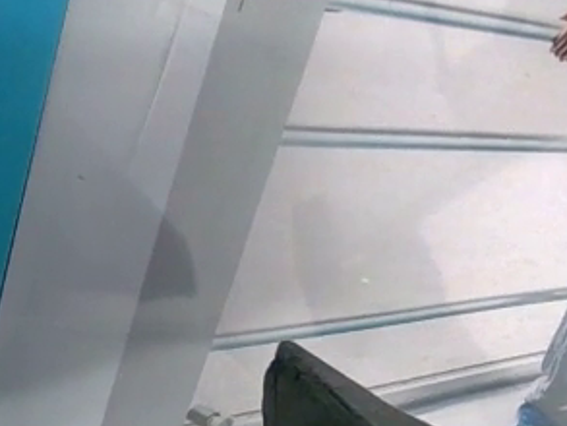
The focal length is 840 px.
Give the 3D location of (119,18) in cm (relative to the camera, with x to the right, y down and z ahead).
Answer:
(-2.6, -3.0, 12.8)

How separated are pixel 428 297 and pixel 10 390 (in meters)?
0.098

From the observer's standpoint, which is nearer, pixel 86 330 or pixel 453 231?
pixel 86 330

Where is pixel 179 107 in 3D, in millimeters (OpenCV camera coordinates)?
(-18, -18, 142)

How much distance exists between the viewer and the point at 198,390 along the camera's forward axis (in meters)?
0.172

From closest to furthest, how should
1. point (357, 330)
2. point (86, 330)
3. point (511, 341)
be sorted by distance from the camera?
1. point (86, 330)
2. point (357, 330)
3. point (511, 341)

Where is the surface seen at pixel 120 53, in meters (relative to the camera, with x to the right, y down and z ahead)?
(-0.026, -0.025, 0.131)

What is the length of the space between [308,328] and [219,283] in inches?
1.11

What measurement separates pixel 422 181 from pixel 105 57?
0.257ft

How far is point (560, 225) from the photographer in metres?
0.212

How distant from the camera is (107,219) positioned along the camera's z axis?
0.142 metres

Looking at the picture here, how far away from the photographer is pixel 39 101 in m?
0.123

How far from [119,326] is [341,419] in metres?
0.059

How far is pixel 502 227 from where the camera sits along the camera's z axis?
0.202 metres

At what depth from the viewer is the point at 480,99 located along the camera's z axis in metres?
0.181

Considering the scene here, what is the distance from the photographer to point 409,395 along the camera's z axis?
8.30 inches

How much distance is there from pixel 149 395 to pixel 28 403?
2.7cm

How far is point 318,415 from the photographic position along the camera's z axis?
0.115m

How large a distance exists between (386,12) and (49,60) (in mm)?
65

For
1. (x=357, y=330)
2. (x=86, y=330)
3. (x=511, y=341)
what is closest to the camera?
(x=86, y=330)

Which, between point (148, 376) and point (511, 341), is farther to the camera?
point (511, 341)

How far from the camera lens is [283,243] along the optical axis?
0.168 m
